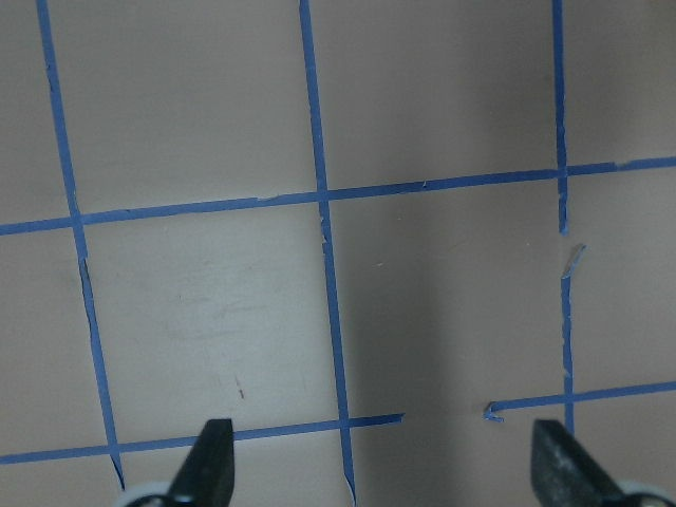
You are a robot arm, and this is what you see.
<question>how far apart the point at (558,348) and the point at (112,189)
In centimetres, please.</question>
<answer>My estimate is 48.5 centimetres.</answer>
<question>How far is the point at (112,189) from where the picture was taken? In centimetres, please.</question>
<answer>About 47.7 centimetres from the camera.</answer>
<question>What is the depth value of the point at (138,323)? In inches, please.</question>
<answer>It's 19.5 inches away.</answer>
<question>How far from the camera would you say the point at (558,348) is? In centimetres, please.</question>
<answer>52.1 centimetres.</answer>
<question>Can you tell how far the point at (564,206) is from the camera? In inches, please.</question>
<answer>The camera is 19.7 inches from the point at (564,206).</answer>
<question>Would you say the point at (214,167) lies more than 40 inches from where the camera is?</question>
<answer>No</answer>
